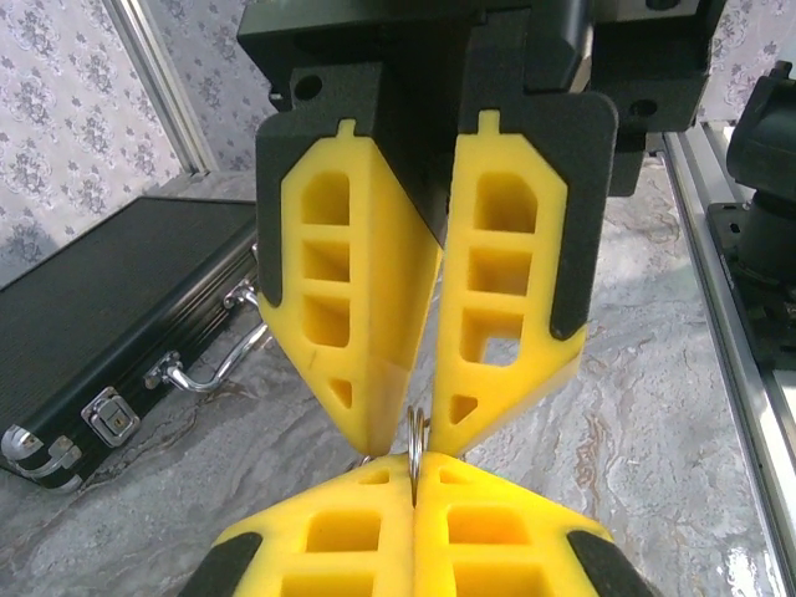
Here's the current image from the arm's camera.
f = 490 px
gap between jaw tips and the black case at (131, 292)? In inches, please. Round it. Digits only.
15
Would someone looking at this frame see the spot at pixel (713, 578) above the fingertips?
no
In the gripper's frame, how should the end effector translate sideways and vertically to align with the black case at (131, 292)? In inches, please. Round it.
left by 9 and down by 4
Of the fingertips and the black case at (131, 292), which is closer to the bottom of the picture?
the fingertips
